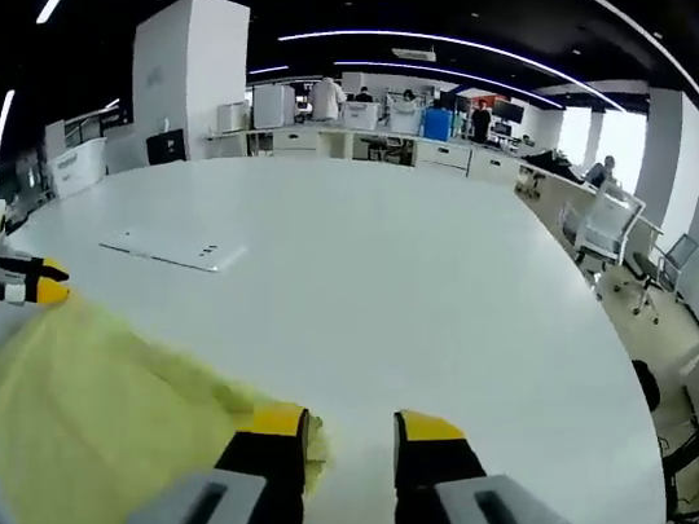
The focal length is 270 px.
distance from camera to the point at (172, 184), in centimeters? Approx. 58.4 cm
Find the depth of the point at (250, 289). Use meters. Approx. 0.235 m
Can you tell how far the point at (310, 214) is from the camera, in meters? Approx. 0.388 m
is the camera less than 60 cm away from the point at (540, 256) Yep
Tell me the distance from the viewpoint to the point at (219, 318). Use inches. Approx. 7.8 in
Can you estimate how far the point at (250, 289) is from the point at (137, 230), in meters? Approx. 0.290 m
